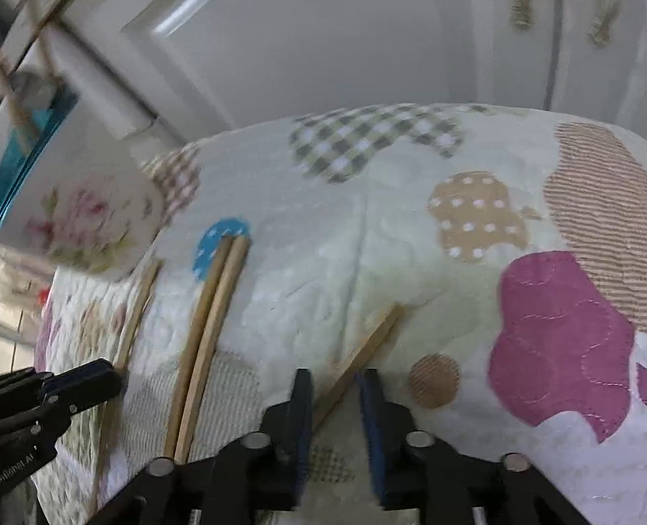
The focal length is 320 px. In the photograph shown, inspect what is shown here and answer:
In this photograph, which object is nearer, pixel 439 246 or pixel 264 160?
pixel 439 246

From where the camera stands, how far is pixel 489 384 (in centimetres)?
10.4

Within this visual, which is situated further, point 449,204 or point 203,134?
point 203,134

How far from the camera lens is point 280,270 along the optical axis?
157mm

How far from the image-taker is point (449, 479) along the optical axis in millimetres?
56

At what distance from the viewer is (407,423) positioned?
8.2cm

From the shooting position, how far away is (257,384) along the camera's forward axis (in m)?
0.136

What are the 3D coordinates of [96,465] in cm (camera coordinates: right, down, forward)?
(-16.6, 13.8, 14.6)

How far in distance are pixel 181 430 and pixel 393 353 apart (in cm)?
11.4

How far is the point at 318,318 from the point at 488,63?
0.258m

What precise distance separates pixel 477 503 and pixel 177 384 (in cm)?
14.8

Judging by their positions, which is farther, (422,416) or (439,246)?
(439,246)

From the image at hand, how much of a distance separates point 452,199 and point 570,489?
0.142m

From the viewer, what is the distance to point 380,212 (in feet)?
0.497

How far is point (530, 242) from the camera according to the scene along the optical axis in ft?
0.394

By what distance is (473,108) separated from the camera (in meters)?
0.159

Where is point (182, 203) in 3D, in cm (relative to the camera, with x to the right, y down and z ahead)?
(-10.2, -4.5, 21.1)
